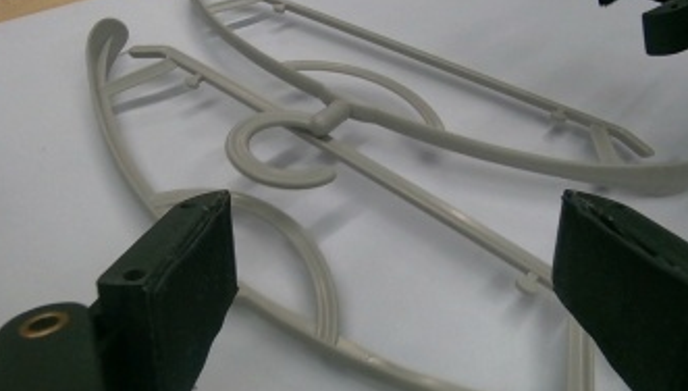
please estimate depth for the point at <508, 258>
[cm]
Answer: ~21.4 cm
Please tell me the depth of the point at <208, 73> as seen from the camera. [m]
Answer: ~0.301 m
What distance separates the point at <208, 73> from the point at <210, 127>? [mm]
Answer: ~43 mm
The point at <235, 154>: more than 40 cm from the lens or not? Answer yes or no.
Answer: no
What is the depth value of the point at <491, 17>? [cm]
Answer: ~40.4 cm
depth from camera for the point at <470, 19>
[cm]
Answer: ~40.0 cm
